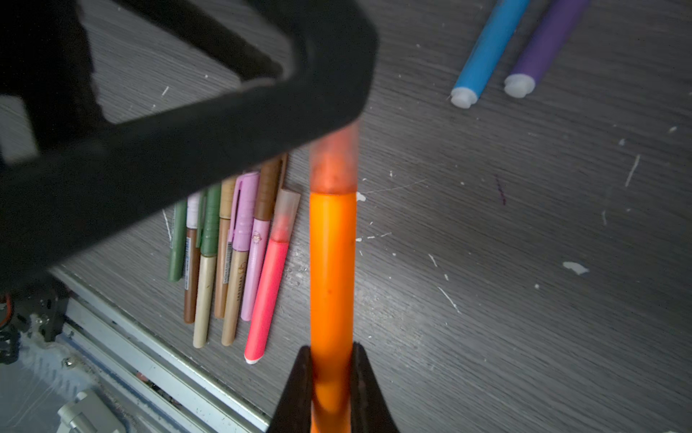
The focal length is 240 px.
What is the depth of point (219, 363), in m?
0.217
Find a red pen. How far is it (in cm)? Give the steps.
Position in the image: (287, 199)
Edges: (252, 363), (289, 191)
Size in pixels = sqrt((289 - 252)^2 + (363 - 191)^2) = 176 px
True size: about 13.2 cm
Depth = focal length * true size / size in pixels = 240 * 13.2 / 176 = 18.0 cm
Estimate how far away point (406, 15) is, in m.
0.154
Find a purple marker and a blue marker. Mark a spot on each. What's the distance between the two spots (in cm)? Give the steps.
Purple marker: at (563, 15), depth: about 12.3 cm
Blue marker: at (503, 21), depth: about 13.0 cm
Offset across the image: about 2.5 cm
Depth offset = 13.0 - 12.3 = 0.7 cm
Distance = sqrt(offset across the image^2 + depth offset^2) = sqrt(2.5^2 + 0.7^2) = 2.6 cm
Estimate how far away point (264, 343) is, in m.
0.196
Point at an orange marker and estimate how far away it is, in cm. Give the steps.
Position in the image: (325, 236)
Edges: (310, 277), (354, 278)
Size in pixels = sqrt((354 - 310)^2 + (278 - 277)^2) = 44 px
True size: about 1.4 cm
Depth = focal length * true size / size in pixels = 240 * 1.4 / 44 = 7.6 cm
